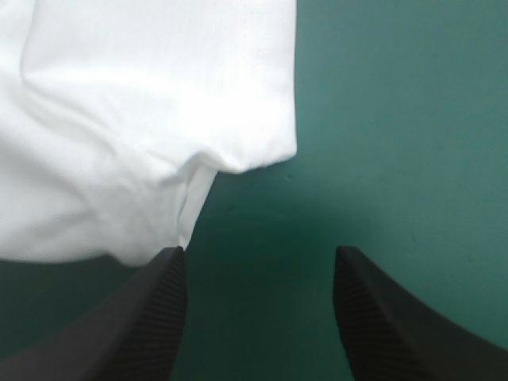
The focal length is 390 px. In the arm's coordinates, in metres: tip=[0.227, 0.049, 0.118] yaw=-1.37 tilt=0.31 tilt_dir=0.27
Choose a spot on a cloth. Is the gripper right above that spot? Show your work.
Cloth: at (106, 178)
Where the gripper would land: (258, 241)
Gap right in the image ≈ -0.049 m
Gap up in the image ≈ 0.028 m
Image right, in the arm's axes = (cos(yaw), sin(yaw)) = (cos(-1.37), sin(-1.37)) = (0.199, -0.980)
Image up, in the arm's axes = (-sin(yaw), cos(yaw)) = (0.980, 0.199)
Move = gap right × image right + gap up × image up = -0.049 × (0.199, -0.980) + 0.028 × (0.980, 0.199) = (0.018, 0.054) m
Goal = tip + move = (0.227, 0.049) + (0.018, 0.054) = (0.245, 0.103) m
Length of the move = √(0.018² + 0.054²) = 0.057 m
Lined up (within 0.02 m)? 0.057 ≥ 0.02, so no
